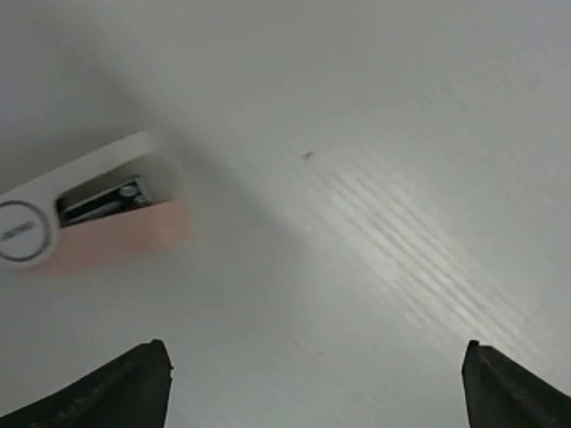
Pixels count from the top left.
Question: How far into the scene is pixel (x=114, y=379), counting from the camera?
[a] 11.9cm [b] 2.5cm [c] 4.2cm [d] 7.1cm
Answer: a

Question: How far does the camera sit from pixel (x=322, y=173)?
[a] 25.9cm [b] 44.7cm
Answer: a

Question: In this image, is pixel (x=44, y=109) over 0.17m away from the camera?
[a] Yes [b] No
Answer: a

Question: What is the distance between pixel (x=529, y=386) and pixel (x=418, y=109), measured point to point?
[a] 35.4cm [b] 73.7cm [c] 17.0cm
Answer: c

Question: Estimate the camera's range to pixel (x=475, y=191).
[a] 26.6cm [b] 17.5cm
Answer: a

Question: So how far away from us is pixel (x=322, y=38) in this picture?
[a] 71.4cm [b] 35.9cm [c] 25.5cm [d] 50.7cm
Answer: c

